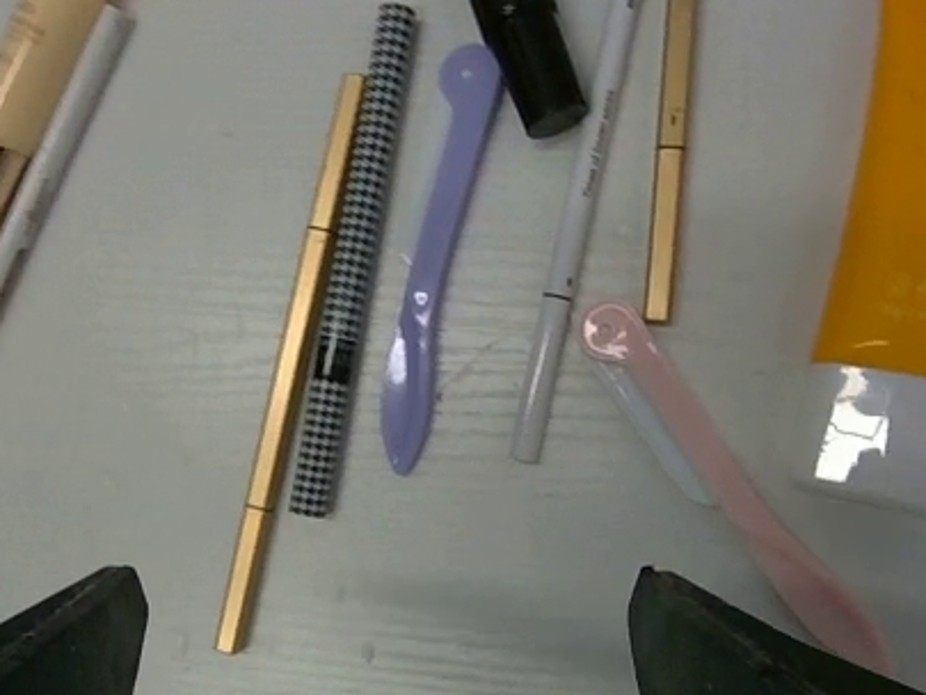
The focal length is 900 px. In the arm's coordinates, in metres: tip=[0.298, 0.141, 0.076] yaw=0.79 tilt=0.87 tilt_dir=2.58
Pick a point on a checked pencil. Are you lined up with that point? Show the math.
Checked pencil: at (355, 261)
Spot straight below the gripper: (462, 541)
Error right in the image ≈ -0.025 m
Error up in the image ≈ 0.069 m
Image right, in the arm's axes = (cos(yaw), sin(yaw)) = (cos(0.79), sin(0.79)) = (0.704, 0.710)
Image up, in the arm's axes = (-sin(yaw), cos(yaw)) = (-0.710, 0.704)
Move = error right × image right + error up × image up = -0.025 × (0.704, 0.710) + 0.069 × (-0.710, 0.704) = (-0.067, 0.031) m
Target = tip + move = (0.298, 0.141) + (-0.067, 0.031) = (0.231, 0.172) m
Length of the move = √((-0.067)² + 0.031²) = 0.074 m
Lined up (within 0.02 m)? 0.074 ≥ 0.02, so no
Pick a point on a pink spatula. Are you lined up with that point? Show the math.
Pink spatula: at (721, 478)
Spot straight below the gripper: (462, 541)
Error right in the image ≈ 0.060 m
Error up in the image ≈ 0.016 m
Image right, in the arm's axes = (cos(yaw), sin(yaw)) = (cos(0.79), sin(0.79)) = (0.704, 0.710)
Image up, in the arm's axes = (-sin(yaw), cos(yaw)) = (-0.710, 0.704)
Move = error right × image right + error up × image up = 0.060 × (0.704, 0.710) + 0.016 × (-0.710, 0.704) = (0.031, 0.054) m
Target = tip + move = (0.298, 0.141) + (0.031, 0.054) = (0.329, 0.195) m
Length of the move = √(0.031² + 0.054²) = 0.062 m
Lined up (within 0.02 m)? 0.062 ≥ 0.02, so no
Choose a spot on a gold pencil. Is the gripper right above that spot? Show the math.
Gold pencil: at (286, 398)
Spot straight below the gripper: (462, 541)
Error right in the image ≈ -0.044 m
Error up in the image ≈ 0.036 m
Image right, in the arm's axes = (cos(yaw), sin(yaw)) = (cos(0.79), sin(0.79)) = (0.704, 0.710)
Image up, in the arm's axes = (-sin(yaw), cos(yaw)) = (-0.710, 0.704)
Move = error right × image right + error up × image up = -0.044 × (0.704, 0.710) + 0.036 × (-0.710, 0.704) = (-0.057, -0.006) m
Target = tip + move = (0.298, 0.141) + (-0.057, -0.006) = (0.241, 0.135) m
Length of the move = √((-0.057)² + (-0.006)²) = 0.057 m
Lined up (within 0.02 m)? 0.057 ≥ 0.02, so no
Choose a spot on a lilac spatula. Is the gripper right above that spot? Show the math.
Lilac spatula: at (424, 307)
Spot straight below the gripper: (462, 541)
Error right in the image ≈ -0.008 m
Error up in the image ≈ 0.058 m
Image right, in the arm's axes = (cos(yaw), sin(yaw)) = (cos(0.79), sin(0.79)) = (0.704, 0.710)
Image up, in the arm's axes = (-sin(yaw), cos(yaw)) = (-0.710, 0.704)
Move = error right × image right + error up × image up = -0.008 × (0.704, 0.710) + 0.058 × (-0.710, 0.704) = (-0.047, 0.035) m
Target = tip + move = (0.298, 0.141) + (-0.047, 0.035) = (0.251, 0.176) m
Length of the move = √((-0.047)² + 0.035²) = 0.059 m
Lined up (within 0.02 m)? 0.059 ≥ 0.02, so no
